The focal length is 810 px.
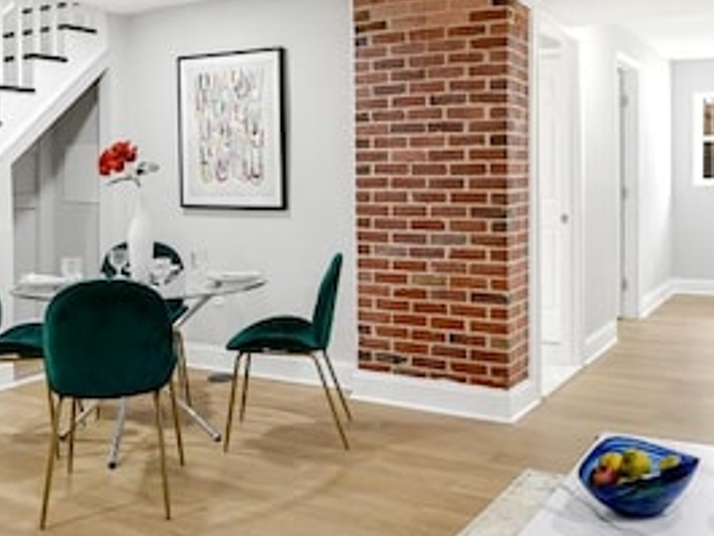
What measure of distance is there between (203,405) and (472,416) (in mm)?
1456

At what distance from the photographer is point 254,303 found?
202 inches

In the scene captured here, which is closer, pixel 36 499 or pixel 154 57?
pixel 36 499

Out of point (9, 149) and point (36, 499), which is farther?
point (9, 149)

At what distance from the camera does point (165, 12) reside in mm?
5367

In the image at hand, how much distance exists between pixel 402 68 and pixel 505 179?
828 millimetres

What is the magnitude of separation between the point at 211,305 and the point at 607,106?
3.06 meters

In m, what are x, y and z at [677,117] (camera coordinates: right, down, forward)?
(3.24, -1.53, 7.92)

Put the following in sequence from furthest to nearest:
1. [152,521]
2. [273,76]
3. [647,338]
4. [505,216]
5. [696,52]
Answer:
1. [696,52]
2. [647,338]
3. [273,76]
4. [505,216]
5. [152,521]

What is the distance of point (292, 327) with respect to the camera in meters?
3.98

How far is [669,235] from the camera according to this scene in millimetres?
7976

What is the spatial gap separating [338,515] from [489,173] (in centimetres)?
181

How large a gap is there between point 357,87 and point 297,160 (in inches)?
26.7

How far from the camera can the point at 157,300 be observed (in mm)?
3089

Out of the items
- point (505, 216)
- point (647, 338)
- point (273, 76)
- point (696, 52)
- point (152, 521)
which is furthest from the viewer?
point (696, 52)

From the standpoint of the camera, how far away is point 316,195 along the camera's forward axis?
483cm

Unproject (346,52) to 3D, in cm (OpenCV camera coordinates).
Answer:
(-6, -125, 460)

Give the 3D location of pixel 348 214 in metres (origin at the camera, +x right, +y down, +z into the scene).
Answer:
(-0.04, -0.33, 4.72)

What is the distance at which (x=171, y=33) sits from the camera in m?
5.35

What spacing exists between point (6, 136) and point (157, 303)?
97.7 inches

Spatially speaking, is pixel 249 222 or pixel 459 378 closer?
pixel 459 378

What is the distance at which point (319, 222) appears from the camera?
15.9 ft

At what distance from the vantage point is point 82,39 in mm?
5413
